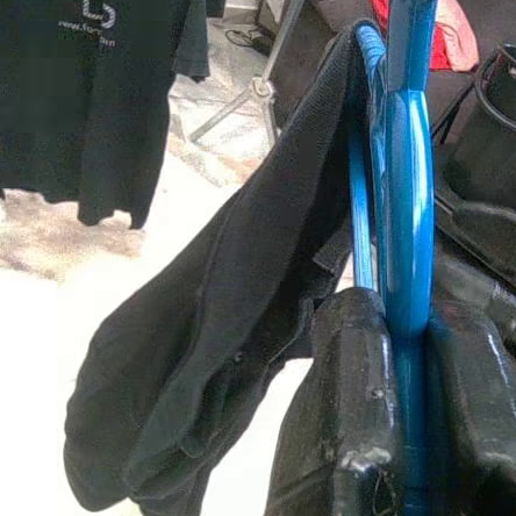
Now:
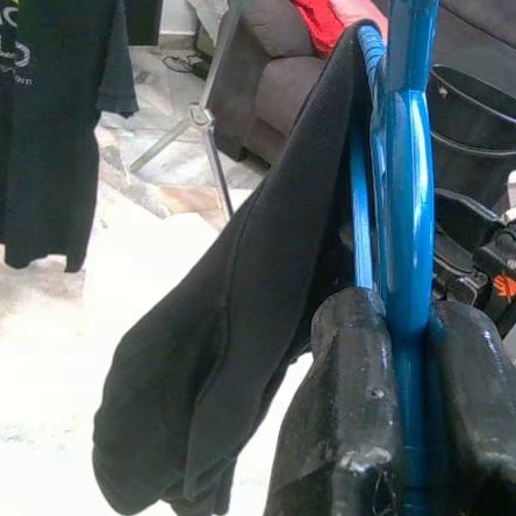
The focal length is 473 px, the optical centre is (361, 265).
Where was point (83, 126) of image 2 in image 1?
[157, 88]
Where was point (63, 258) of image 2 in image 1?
[127, 217]
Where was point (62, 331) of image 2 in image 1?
[122, 287]
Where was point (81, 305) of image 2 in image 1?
[138, 262]
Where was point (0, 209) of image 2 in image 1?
[75, 166]
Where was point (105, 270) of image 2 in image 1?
[163, 233]
